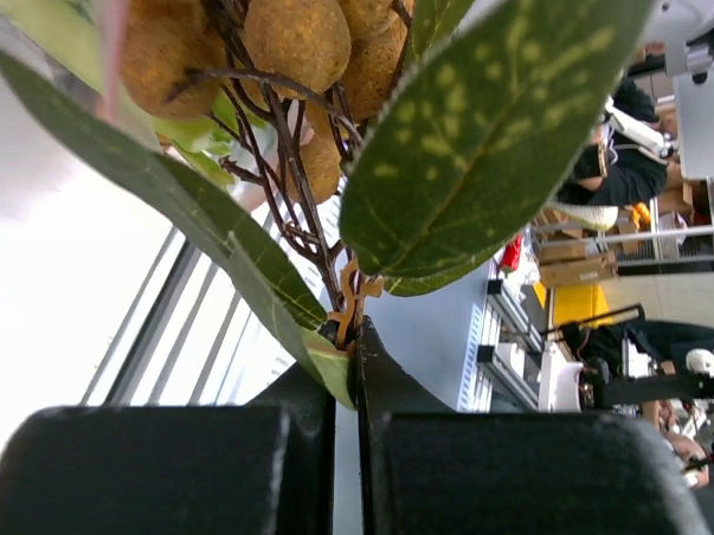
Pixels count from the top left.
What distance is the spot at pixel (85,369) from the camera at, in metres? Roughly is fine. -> 0.27 metres
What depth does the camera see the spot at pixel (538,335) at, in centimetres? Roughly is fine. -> 92 centimetres
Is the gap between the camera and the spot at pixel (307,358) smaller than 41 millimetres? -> no
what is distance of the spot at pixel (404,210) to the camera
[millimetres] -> 80 millimetres
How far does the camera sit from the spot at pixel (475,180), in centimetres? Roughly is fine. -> 7 centimetres
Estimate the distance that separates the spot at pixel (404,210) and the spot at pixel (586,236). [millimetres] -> 4277 millimetres
